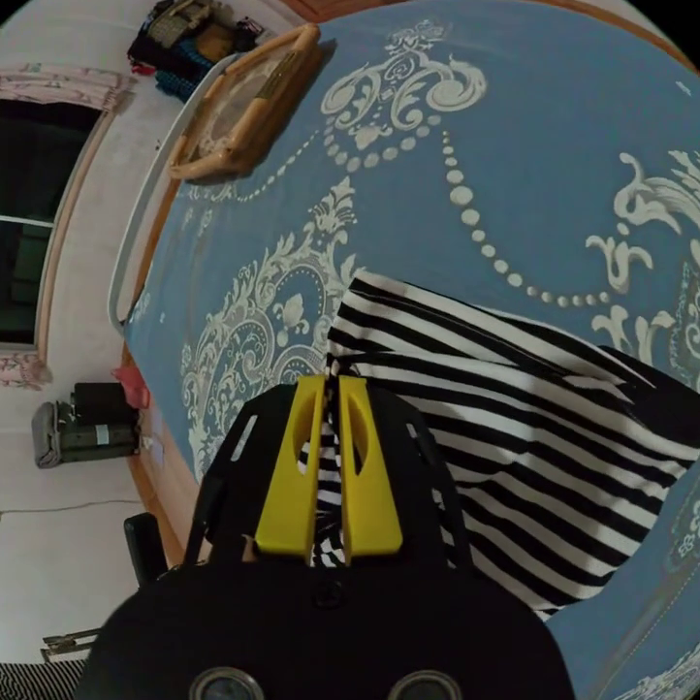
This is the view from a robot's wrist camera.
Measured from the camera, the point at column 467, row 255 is 23.3 cm away.
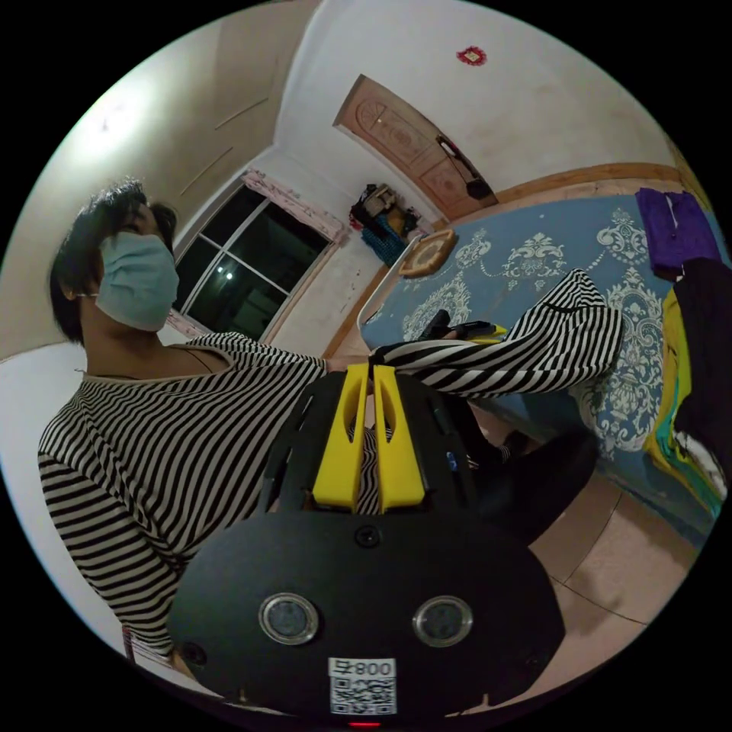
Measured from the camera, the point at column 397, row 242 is 314.2 cm away.
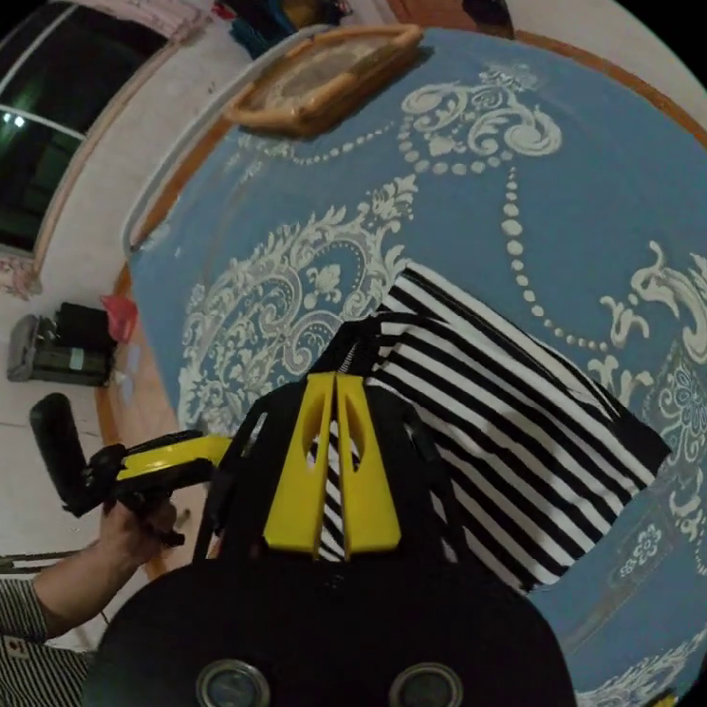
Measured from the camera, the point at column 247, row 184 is 47.2 cm away.
